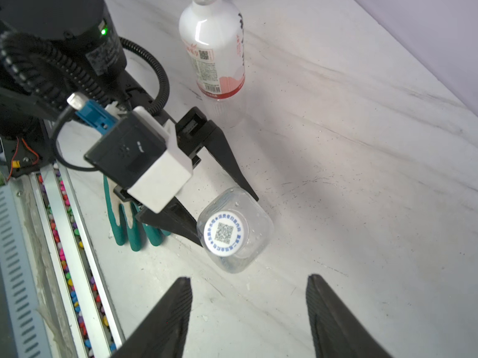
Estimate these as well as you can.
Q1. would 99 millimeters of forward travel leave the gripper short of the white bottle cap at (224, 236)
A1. no

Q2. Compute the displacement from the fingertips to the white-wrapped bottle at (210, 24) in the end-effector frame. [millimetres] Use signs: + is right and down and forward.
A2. -41, -117, +195

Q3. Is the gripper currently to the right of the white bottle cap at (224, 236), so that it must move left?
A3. yes

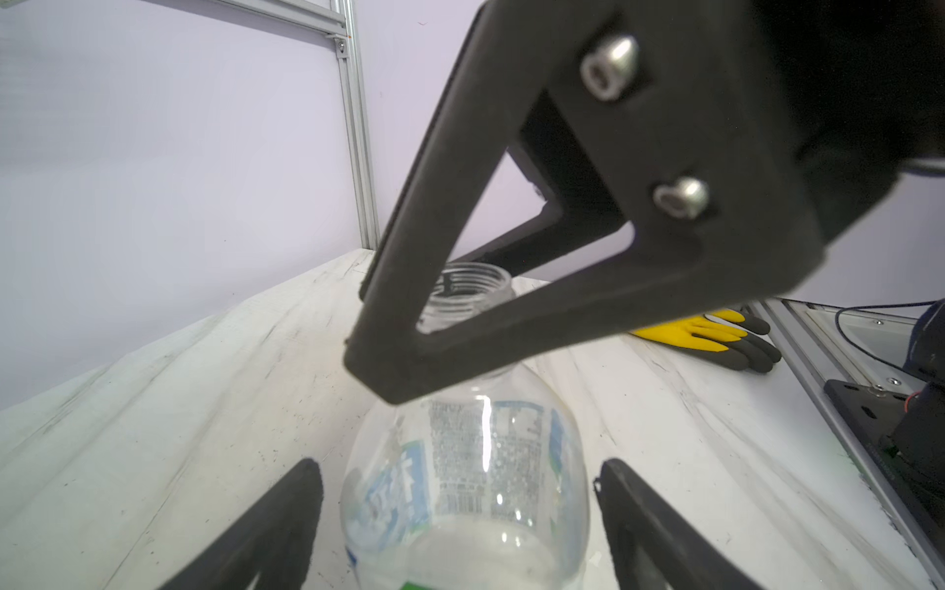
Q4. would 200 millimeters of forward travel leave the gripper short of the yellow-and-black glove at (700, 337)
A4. yes

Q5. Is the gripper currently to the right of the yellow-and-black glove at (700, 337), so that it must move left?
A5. no

